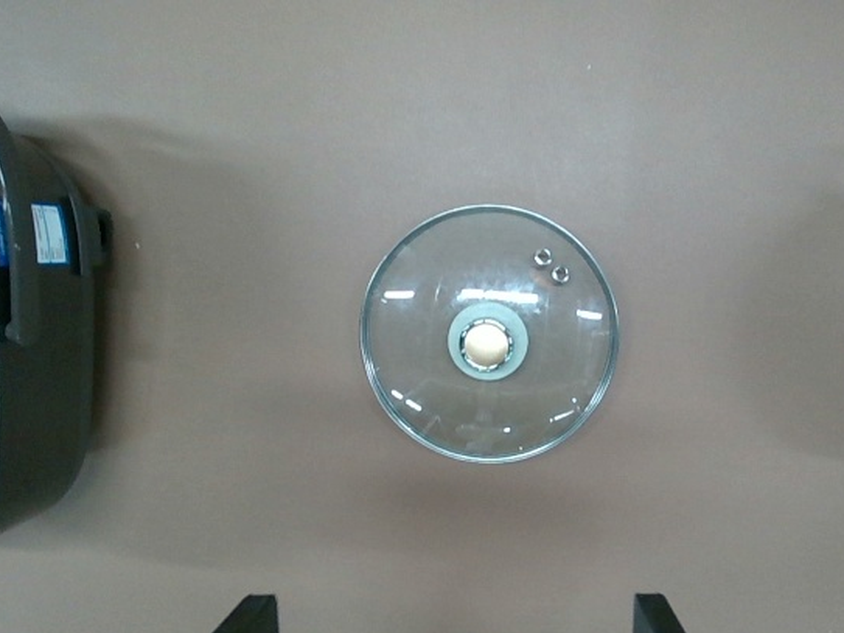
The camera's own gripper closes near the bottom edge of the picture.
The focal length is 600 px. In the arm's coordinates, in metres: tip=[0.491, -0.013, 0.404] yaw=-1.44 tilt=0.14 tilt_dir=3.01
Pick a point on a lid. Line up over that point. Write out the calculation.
Lid: pixel (488, 325)
Going straight down, the gripper lands at: (499, 356)
Offset right in the picture ≈ -0.009 m
Offset up in the picture ≈ 0.027 m
Picture right, in the arm's axes = (cos(yaw), sin(yaw)) = (cos(-1.44), sin(-1.44)) = (0.130, -0.991)
Picture up, in the arm's axes = (-sin(yaw), cos(yaw)) = (0.991, 0.130)
Move = offset right · picture right + offset up · picture up = -0.009 · (0.130, -0.991) + 0.027 · (0.991, 0.130) = (0.026, 0.012) m
Goal = tip + move = (0.491, -0.013) + (0.026, 0.012) = (0.517, -0.001) m
Length of the move = √(0.026² + 0.012²) = 0.029 m
Lined up to begin with (within 0.02 m)? 0.029 ≥ 0.02, so no
